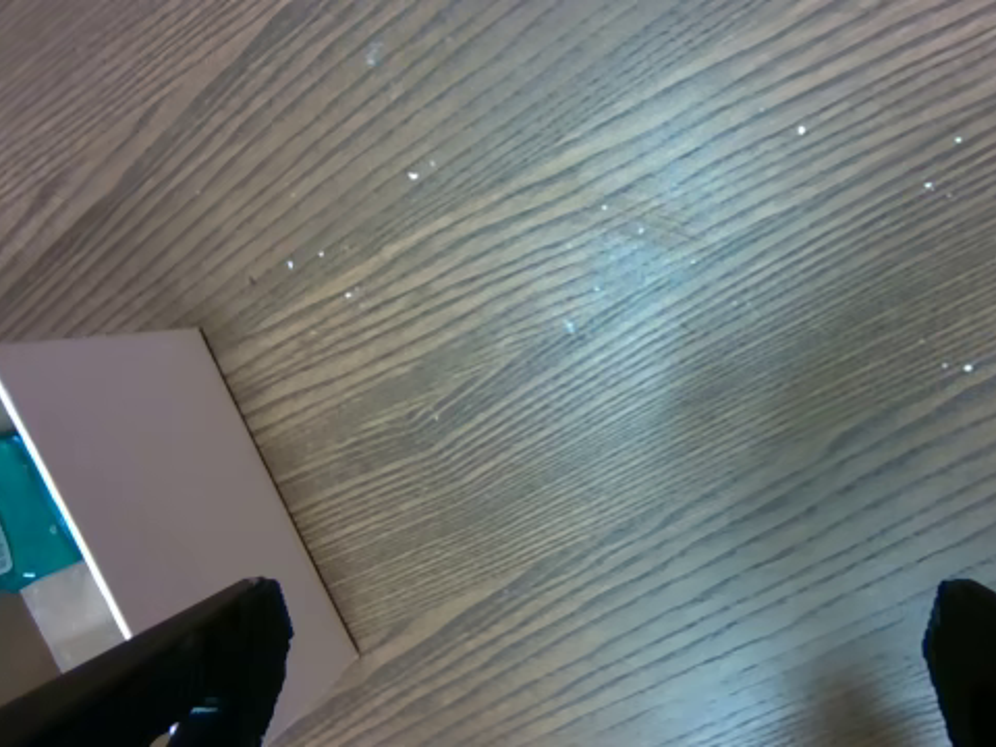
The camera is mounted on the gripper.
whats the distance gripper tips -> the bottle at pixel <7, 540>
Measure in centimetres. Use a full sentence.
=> The gap between the jaw tips and the bottle at pixel <7, 540> is about 37.3 cm.
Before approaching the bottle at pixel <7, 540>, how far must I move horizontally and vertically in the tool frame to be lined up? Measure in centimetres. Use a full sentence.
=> The sideways and vertical offset from the gripper's axis to the bottle at pixel <7, 540> is 29.0 cm left and 14.0 cm down.
